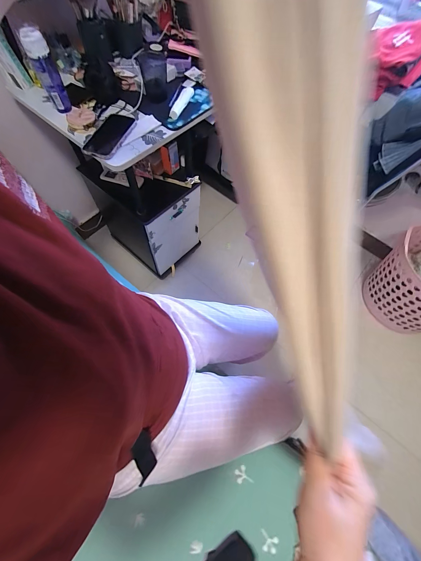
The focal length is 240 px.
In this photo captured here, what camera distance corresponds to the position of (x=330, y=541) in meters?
0.188

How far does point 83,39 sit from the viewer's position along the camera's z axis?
71.7cm

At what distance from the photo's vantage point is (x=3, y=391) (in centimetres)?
16.4

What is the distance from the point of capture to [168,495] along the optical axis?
522 mm

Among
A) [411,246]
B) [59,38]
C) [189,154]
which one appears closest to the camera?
[59,38]

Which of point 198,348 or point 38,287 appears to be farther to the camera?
point 198,348

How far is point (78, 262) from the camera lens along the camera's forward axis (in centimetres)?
22.0

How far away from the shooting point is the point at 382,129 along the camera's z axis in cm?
79.1

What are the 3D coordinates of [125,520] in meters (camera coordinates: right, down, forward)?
(-0.167, 0.475, 0.483)

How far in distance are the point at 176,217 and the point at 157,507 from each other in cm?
85.6

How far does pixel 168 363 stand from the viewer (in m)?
0.409

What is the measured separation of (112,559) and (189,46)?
1336 mm

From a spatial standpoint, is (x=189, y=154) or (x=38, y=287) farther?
(x=189, y=154)

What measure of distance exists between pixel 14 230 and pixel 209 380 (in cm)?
46.7

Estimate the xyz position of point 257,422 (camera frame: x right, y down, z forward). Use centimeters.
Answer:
(9.6, 28.9, 49.8)

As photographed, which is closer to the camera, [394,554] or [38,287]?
[38,287]

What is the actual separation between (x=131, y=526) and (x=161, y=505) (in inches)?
2.41

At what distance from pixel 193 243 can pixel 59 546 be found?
1.146 m

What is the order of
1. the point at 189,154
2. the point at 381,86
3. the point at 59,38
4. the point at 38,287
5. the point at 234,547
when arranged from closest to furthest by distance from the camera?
the point at 38,287 < the point at 234,547 < the point at 59,38 < the point at 381,86 < the point at 189,154

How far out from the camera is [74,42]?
72.8 centimetres

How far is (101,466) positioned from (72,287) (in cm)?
15.4

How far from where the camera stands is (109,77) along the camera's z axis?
2.197ft

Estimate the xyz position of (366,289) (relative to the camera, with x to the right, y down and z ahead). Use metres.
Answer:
(0.793, 0.044, 1.242)
